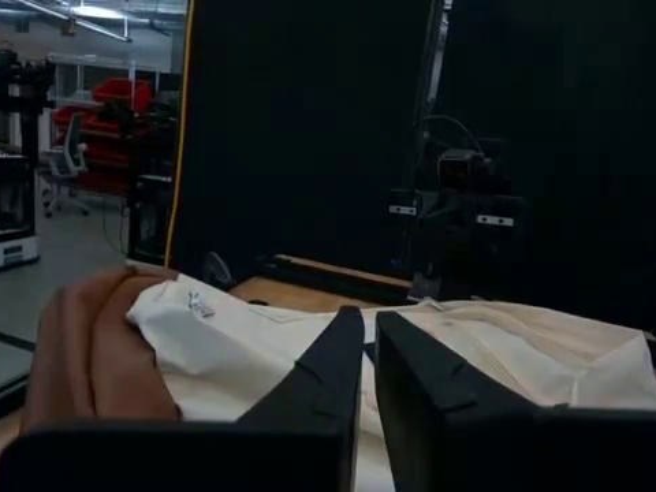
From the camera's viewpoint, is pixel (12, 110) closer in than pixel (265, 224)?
no
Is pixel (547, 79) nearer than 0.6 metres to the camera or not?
no
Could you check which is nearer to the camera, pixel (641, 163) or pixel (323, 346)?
pixel (323, 346)
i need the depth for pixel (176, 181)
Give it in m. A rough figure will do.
1.6 metres
